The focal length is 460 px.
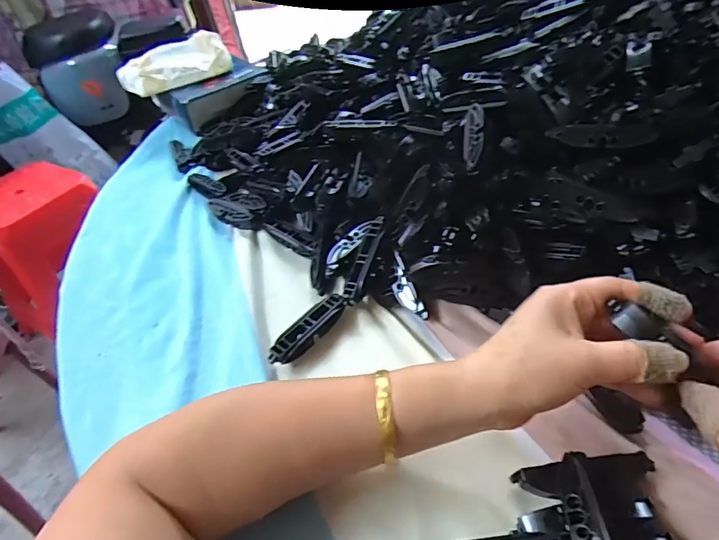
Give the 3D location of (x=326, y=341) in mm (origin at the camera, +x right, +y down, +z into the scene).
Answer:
(-27, 59, 384)

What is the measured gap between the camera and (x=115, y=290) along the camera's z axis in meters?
0.46

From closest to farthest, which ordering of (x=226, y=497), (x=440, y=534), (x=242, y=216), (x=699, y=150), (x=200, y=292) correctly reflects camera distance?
(x=226, y=497) → (x=440, y=534) → (x=699, y=150) → (x=200, y=292) → (x=242, y=216)

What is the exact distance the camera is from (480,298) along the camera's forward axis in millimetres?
385

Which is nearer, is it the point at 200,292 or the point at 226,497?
the point at 226,497

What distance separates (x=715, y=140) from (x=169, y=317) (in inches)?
18.06

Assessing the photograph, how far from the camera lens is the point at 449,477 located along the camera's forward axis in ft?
0.95

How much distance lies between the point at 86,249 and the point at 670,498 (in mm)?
565

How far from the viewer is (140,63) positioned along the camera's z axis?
69.9 centimetres

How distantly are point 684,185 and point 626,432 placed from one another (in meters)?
0.19

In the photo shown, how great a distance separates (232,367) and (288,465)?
13.6cm

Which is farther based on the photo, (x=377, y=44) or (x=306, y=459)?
(x=377, y=44)

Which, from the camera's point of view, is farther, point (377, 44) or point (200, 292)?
point (377, 44)

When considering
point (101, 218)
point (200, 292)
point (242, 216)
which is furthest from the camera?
point (101, 218)

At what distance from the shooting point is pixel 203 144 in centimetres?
61.4

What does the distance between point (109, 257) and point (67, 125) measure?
1.88 meters

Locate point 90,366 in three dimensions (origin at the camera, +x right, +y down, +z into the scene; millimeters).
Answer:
(-227, 81, 393)

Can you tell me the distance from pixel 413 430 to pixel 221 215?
346 millimetres

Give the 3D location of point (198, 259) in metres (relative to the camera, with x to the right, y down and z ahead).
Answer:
(-0.166, -0.011, 0.481)

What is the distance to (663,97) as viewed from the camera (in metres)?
0.36

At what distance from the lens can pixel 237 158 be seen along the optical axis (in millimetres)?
566

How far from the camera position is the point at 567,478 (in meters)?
0.26

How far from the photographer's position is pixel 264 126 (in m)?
0.60
